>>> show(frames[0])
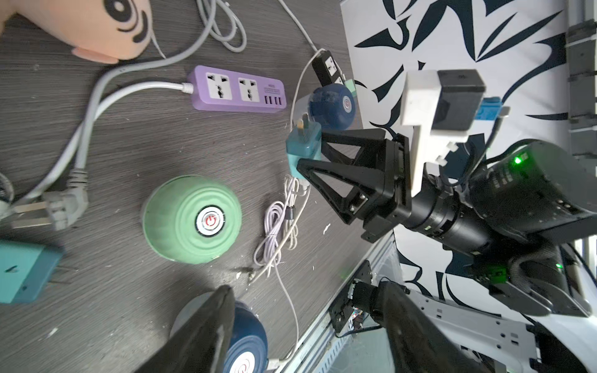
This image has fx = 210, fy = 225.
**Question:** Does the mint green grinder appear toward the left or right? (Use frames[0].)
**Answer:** Left.

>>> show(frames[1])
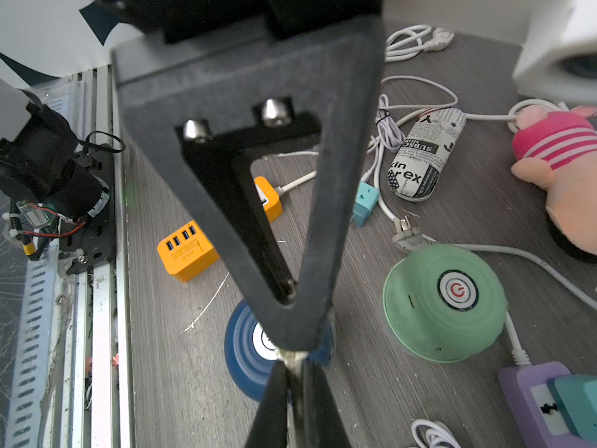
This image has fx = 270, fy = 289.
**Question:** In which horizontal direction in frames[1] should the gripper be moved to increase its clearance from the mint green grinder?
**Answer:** Left.

